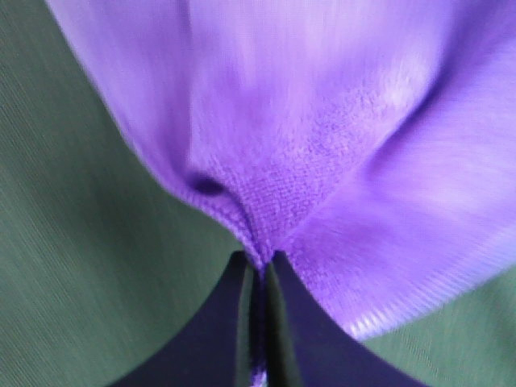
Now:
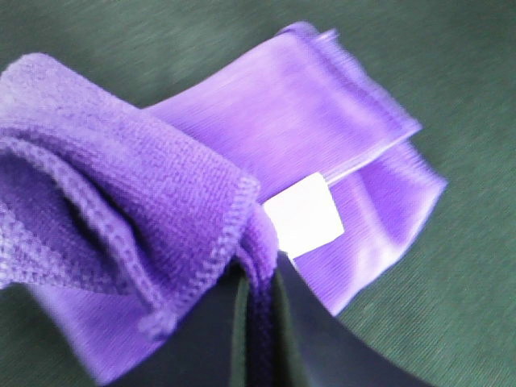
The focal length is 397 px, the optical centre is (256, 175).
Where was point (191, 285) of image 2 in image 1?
moved
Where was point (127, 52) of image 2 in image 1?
out of view
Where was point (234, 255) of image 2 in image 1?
moved
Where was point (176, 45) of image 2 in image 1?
out of view
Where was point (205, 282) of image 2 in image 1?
moved
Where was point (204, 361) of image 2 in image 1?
on the gripper
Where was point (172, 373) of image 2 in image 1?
on the gripper
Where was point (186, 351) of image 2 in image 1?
on the gripper
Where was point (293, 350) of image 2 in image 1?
on the gripper
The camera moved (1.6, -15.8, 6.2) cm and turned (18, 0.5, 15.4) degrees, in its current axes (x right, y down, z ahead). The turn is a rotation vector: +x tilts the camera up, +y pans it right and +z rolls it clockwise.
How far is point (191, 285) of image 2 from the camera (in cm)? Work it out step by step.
Match in image 1: it moved, so can't triangulate
Estimated depth ≈ 9.2 cm
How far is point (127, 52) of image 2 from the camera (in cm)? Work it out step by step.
Match in image 1: out of view, so can't triangulate
Estimated depth ≈ 20.0 cm
